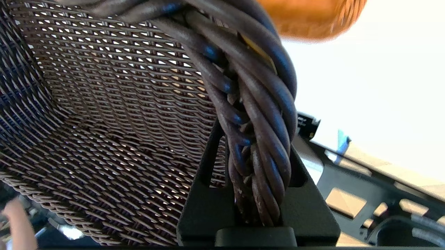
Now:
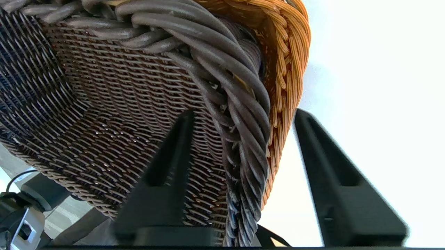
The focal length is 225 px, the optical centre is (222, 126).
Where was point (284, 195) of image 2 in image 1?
[343, 90]
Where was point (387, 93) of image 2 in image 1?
out of view
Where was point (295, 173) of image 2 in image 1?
[359, 57]
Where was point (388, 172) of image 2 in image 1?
out of view
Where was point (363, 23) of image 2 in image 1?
out of view
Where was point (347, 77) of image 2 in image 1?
out of view
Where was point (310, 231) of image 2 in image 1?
[368, 133]
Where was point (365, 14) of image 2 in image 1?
out of view
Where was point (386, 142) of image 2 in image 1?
out of view
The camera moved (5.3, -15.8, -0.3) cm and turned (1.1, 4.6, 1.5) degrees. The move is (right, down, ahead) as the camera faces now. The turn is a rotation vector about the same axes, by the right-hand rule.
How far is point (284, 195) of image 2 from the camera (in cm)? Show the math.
In image 1: (343, 90)
Lens distortion: small
With the camera's turn undone = (343, 90) rotated by (-1.1, -4.6, -1.5) degrees = (319, 93)
Shift in y = 93 − 195 = -102 px
Pixels from centre = 93 − 126 = -33 px
Depth = (focal length × move down − pixels from centre × move ahead) / shift = (225 × (-15.8) − (-33) × (-0.3)) / (-102) = (-3555 − 9.9) / (-102) = -3564.9 / (-102) = 35.0 cm
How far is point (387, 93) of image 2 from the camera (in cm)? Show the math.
In image 1: out of view, so can't triangulate
Depth ≈ 22.7 cm
